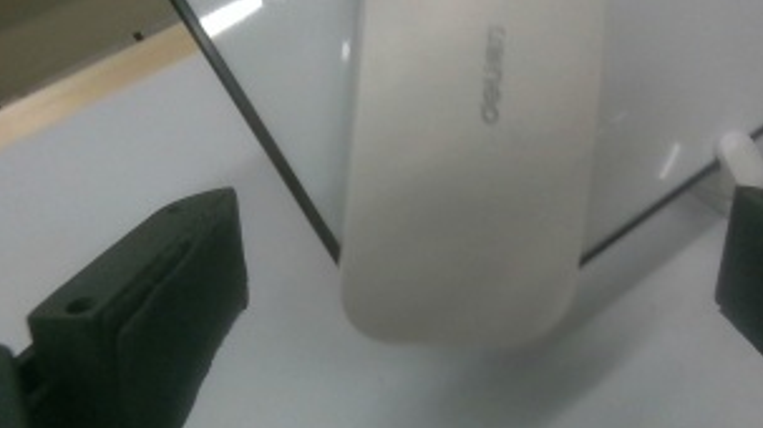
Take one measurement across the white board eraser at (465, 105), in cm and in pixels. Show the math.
True size: about 6.0 cm
Opposite edges: (355, 97), (596, 115)
Size in the image = sqrt((596 - 355)^2 + (115 - 97)^2) = 242 px
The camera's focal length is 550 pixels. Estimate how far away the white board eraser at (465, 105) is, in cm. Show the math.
Distance = focal length * true size / size in the image = 550 * 6.0 / 242 = 13.6 cm
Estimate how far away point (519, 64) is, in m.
0.133
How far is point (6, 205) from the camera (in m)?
0.297
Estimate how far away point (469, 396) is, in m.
0.182
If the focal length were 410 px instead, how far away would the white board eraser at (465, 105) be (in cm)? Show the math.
Distance = focal length * true size / size in the image = 410 * 6.0 / 242 = 10.2 cm
